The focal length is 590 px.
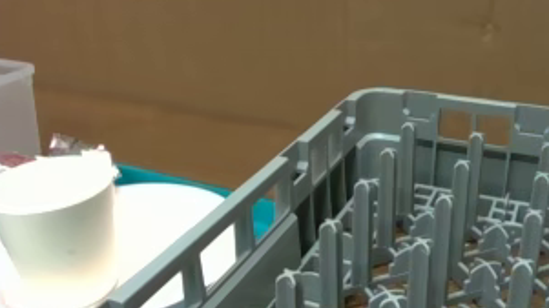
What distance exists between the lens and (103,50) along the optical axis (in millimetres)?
836

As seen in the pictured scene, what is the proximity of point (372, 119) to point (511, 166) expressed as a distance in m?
0.125

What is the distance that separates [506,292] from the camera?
386 millimetres

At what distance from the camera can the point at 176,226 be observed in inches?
19.88

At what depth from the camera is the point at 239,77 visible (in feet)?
2.417

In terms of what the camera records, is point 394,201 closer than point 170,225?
Yes

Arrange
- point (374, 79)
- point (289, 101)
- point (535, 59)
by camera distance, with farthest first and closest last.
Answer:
point (289, 101) → point (374, 79) → point (535, 59)

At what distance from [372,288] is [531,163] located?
0.585 ft

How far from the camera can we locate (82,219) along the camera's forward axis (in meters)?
0.381

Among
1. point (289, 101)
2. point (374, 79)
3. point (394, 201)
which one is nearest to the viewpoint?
point (394, 201)

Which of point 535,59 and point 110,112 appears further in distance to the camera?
point 110,112

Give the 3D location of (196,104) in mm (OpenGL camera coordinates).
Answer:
(-98, 63, -787)

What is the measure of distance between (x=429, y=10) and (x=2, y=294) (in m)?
0.447

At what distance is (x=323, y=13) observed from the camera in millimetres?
648

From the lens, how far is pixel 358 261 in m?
0.391

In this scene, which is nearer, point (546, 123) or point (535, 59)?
point (546, 123)

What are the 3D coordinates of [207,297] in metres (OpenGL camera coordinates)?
(-0.035, -0.077, -0.323)

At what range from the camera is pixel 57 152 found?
552mm

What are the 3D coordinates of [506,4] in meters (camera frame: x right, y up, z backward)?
(0.222, 0.144, -0.546)

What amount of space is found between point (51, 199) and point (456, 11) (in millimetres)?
406

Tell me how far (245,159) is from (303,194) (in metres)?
0.238

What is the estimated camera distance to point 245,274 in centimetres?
35.1

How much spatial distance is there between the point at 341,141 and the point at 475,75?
0.661ft
